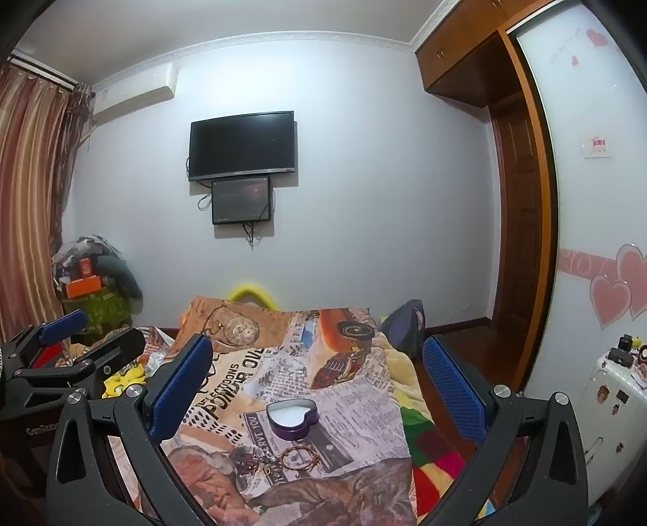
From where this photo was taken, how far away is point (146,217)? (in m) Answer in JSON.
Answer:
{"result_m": 1.52}
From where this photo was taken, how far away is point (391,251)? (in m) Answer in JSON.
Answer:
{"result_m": 1.73}
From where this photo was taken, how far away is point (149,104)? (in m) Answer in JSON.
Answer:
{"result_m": 1.35}
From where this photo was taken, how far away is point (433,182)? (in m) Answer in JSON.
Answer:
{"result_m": 1.66}
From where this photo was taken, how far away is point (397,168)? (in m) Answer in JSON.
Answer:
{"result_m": 1.62}
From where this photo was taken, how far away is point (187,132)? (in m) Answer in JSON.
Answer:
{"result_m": 1.44}
